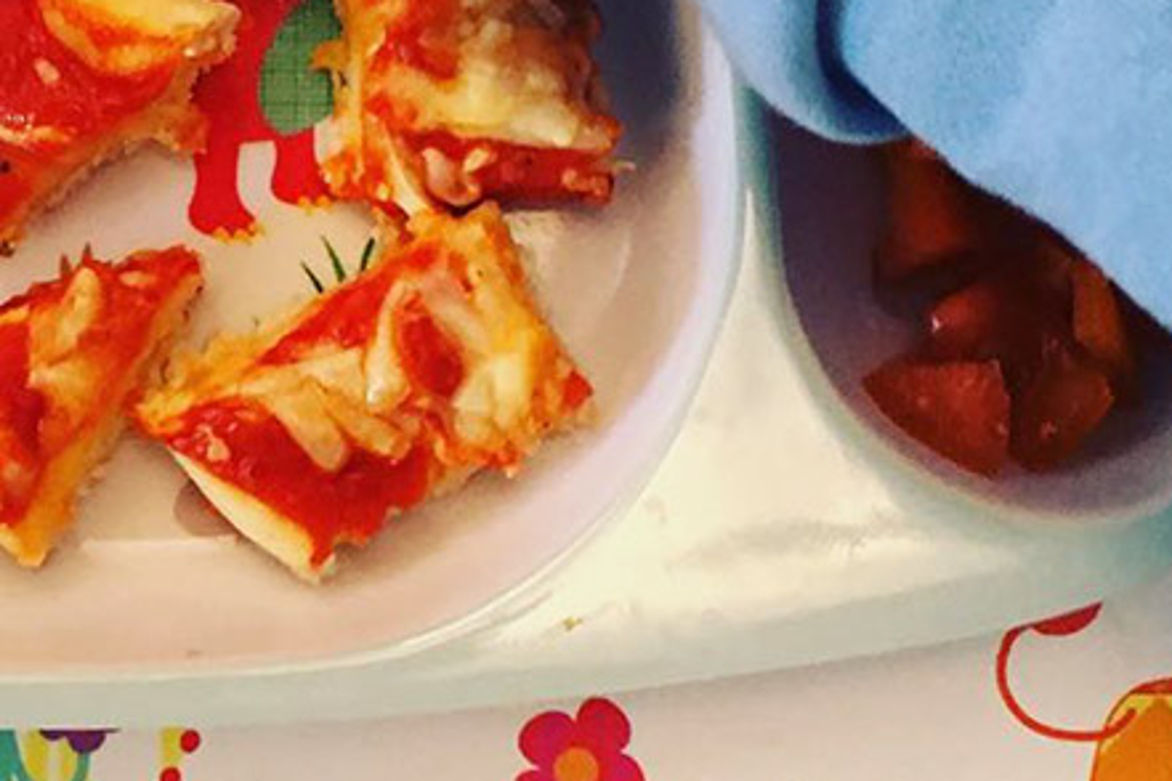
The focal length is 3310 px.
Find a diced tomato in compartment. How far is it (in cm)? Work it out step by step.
Position in the image: (947, 407)
Endpoints: (878, 367), (1008, 442)
Size in the image = √((1008 − 878)² + (442 − 367)²) = 150 px
Actual size ≈ 1.8 cm
Depth = focal length × actual size / size in the image = 3310 × 1.8 / 150 = 39.7 cm
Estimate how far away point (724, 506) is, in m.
0.379
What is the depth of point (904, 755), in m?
0.394
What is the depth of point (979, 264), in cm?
39.8
